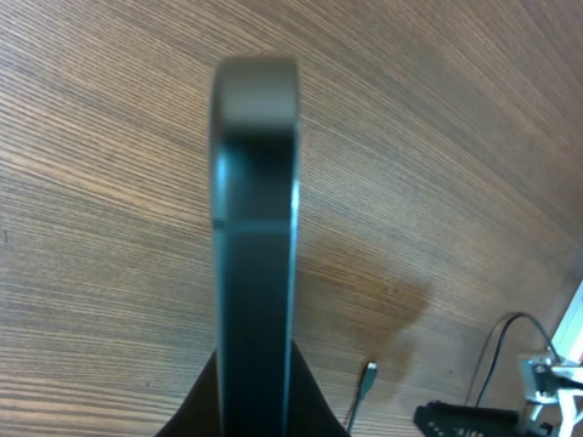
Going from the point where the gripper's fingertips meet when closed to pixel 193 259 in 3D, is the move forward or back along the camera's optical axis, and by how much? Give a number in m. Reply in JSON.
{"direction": "forward", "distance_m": 0.171}

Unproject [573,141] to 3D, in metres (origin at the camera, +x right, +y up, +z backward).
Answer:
(0.314, 0.086, -0.463)

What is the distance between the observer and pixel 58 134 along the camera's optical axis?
0.207 meters

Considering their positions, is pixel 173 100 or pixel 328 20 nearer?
pixel 173 100

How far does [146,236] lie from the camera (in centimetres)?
24.5

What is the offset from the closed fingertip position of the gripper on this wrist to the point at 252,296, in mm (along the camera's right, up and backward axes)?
(3, 23, 40)

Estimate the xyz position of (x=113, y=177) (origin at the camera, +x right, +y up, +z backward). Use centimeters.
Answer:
(-10.7, 2.4, -22.7)

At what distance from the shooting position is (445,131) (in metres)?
0.357

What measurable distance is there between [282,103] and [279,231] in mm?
16

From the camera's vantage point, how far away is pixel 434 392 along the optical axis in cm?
45.0

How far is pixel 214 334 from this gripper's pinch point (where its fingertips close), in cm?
20.5

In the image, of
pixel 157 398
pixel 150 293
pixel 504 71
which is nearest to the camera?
pixel 150 293

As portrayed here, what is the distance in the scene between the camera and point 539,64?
400 mm

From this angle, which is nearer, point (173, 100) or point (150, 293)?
point (173, 100)

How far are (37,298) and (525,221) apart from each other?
1.549 feet

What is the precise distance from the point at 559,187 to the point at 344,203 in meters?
0.304

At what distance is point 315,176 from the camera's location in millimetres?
300

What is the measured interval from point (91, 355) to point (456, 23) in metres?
0.375

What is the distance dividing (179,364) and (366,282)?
6.78 inches

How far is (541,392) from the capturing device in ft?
1.070

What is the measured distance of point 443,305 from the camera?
0.418m

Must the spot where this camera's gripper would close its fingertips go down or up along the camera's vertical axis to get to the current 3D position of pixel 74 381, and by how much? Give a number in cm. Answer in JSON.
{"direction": "down", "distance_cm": 7.2}

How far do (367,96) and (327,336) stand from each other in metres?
0.202

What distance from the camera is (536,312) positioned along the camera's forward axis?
518mm

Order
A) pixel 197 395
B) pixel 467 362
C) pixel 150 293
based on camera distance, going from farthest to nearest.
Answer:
pixel 467 362 > pixel 150 293 > pixel 197 395

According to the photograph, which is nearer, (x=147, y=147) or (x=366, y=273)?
(x=147, y=147)

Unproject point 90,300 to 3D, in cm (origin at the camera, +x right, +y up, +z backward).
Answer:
(-12.6, -5.2, -23.7)
